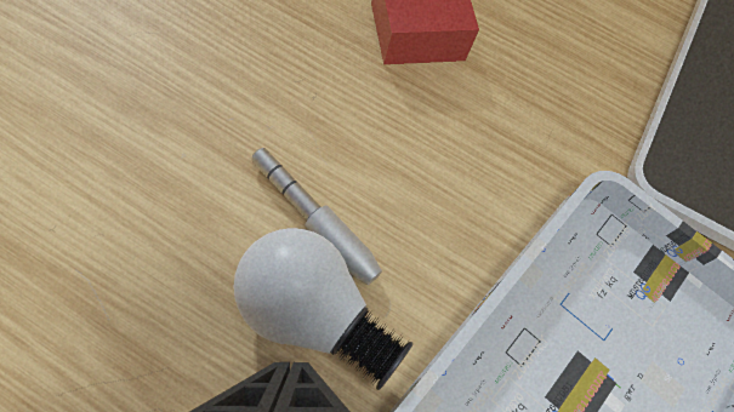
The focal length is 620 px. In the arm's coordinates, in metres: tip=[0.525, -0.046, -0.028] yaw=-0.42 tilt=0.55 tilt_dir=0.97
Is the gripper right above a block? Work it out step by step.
Block: pixel (425, 30)
Spot straight below the gripper: (289, 400)
Offset right in the picture: about 0.040 m
Offset up in the picture: about 0.126 m
Picture right, in the arm's axes = (cos(yaw), sin(yaw)) = (cos(-0.42), sin(-0.42)) = (0.913, -0.408)
Picture up, in the arm's axes = (-sin(yaw), cos(yaw)) = (0.408, 0.913)
Move = offset right * picture right + offset up * picture up = 0.040 * (0.913, -0.408) + 0.126 * (0.408, 0.913) = (0.088, 0.099) m
Target = tip + move = (0.525, -0.046) + (0.088, 0.099) = (0.613, 0.053) m
Length of the move = sqrt(0.088^2 + 0.099^2) = 0.132 m
Lined up (within 0.02 m)? 0.132 >= 0.02, so no
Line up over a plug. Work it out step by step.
Plug: pixel (320, 218)
Spot straight below the gripper: (289, 400)
Offset right in the picture: about 0.006 m
Offset up in the picture: about 0.054 m
Picture right, in the arm's axes = (cos(yaw), sin(yaw)) = (cos(-0.42), sin(-0.42)) = (0.913, -0.408)
Picture up, in the arm's axes = (-sin(yaw), cos(yaw)) = (0.408, 0.913)
Move = offset right * picture right + offset up * picture up = 0.006 * (0.913, -0.408) + 0.054 * (0.408, 0.913) = (0.028, 0.047) m
Target = tip + move = (0.525, -0.046) + (0.028, 0.047) = (0.553, 0.001) m
Length of the move = sqrt(0.028^2 + 0.047^2) = 0.055 m
Already lined up (within 0.02 m)? 0.055 >= 0.02, so no
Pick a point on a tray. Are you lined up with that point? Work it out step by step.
Tray: pixel (595, 333)
Spot straight below the gripper: (289, 400)
Offset right in the picture: about 0.096 m
Offset up in the picture: about 0.023 m
Picture right, in the arm's axes = (cos(yaw), sin(yaw)) = (cos(-0.42), sin(-0.42)) = (0.913, -0.408)
Picture up, in the arm's axes = (-sin(yaw), cos(yaw)) = (0.408, 0.913)
Move = offset right * picture right + offset up * picture up = 0.096 * (0.913, -0.408) + 0.023 * (0.408, 0.913) = (0.097, -0.018) m
Target = tip + move = (0.525, -0.046) + (0.097, -0.018) = (0.622, -0.064) m
Length of the move = sqrt(0.097^2 + (-0.018)^2) = 0.099 m
Lined up (within 0.02 m)? 0.099 >= 0.02, so no
